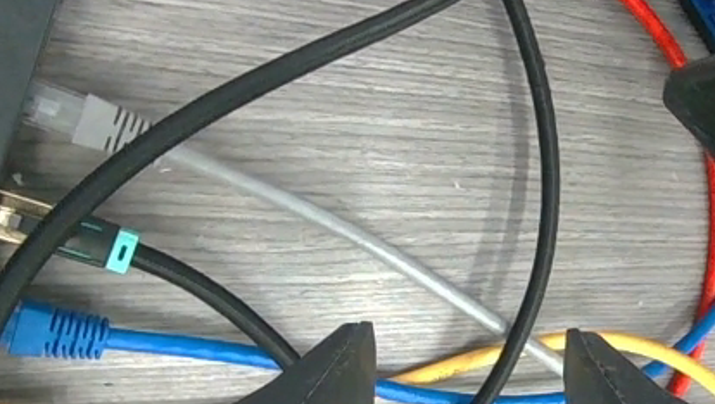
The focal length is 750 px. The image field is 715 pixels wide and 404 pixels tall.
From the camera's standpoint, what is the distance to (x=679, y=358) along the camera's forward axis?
26.3 cm

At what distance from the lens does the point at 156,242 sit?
228 mm

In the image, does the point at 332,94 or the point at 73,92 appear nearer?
the point at 73,92

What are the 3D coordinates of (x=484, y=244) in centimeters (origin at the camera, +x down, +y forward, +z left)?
(1.5, 26.1, -4.5)

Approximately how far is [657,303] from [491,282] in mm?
79

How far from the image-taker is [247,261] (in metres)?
0.237

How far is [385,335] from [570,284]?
2.96 inches

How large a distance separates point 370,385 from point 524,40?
5.52 inches

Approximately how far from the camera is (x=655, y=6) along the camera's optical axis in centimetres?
27.0

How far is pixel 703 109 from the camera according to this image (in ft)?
0.774

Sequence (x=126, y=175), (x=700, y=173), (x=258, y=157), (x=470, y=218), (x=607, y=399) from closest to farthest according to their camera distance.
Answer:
(x=607, y=399), (x=126, y=175), (x=258, y=157), (x=470, y=218), (x=700, y=173)

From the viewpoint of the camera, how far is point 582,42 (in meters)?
0.262

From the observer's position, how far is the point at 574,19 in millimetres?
260

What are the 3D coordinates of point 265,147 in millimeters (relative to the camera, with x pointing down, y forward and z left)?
(-16, 234, 27)

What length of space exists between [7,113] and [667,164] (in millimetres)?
222

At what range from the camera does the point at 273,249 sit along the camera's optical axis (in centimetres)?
23.8

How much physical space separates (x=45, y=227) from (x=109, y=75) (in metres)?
0.054

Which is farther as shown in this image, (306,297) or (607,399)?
(306,297)

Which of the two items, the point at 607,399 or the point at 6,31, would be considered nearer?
the point at 607,399

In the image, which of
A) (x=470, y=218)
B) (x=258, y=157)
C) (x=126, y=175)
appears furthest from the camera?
(x=470, y=218)

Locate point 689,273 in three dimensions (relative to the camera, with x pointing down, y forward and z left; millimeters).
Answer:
(29, 292, -138)

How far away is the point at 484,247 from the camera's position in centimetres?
26.1

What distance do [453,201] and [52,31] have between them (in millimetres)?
127
